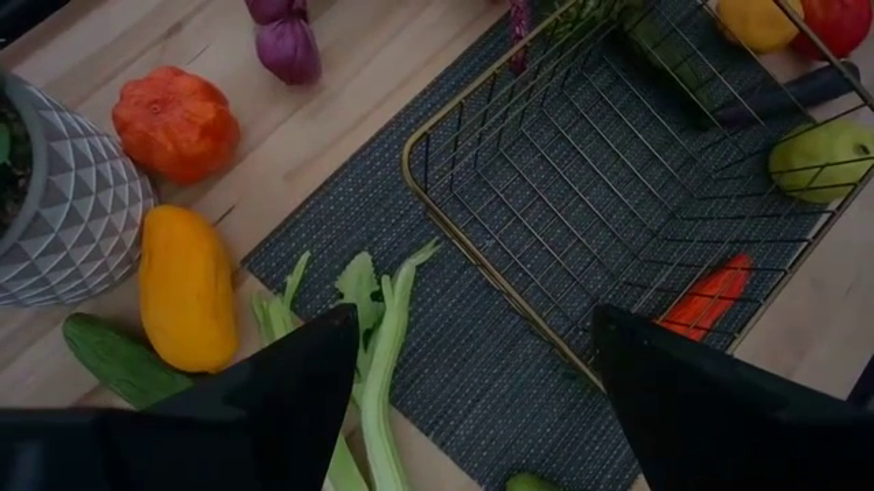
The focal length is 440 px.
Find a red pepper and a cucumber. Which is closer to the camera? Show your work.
Red pepper: pixel (690, 319), depth ≈ 36.3 cm
Cucumber: pixel (119, 360), depth ≈ 29.1 cm
Comparison: 29.1 < 36.3
Answer: cucumber
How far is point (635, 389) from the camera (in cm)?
8.8
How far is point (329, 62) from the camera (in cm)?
36.9
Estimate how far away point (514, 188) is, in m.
0.382
